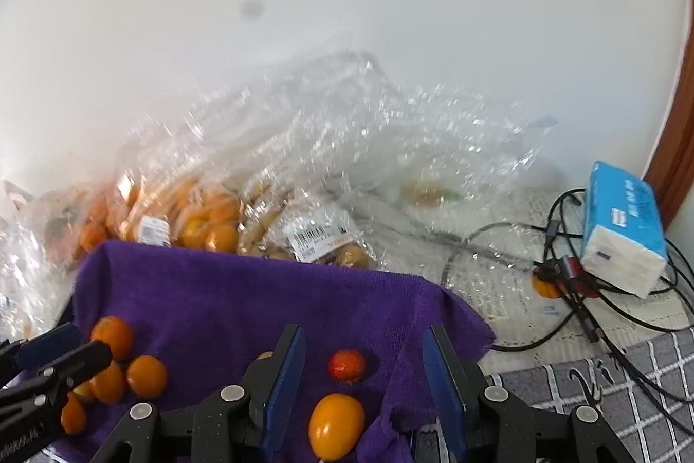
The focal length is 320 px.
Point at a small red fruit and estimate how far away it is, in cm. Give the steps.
Location: (346, 366)
Edge pixels: (328, 366), (366, 366)
Apparent size = 366 − 328 = 38 px
Real size ≈ 2.4 cm
Depth = focal length × real size ÷ apparent size = 320 × 2.4 ÷ 38 = 20.2 cm
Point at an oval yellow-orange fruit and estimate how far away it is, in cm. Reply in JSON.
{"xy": [336, 426], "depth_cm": 15.6}
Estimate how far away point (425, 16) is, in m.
0.228
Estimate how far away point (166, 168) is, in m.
0.280
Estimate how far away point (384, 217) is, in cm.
25.7
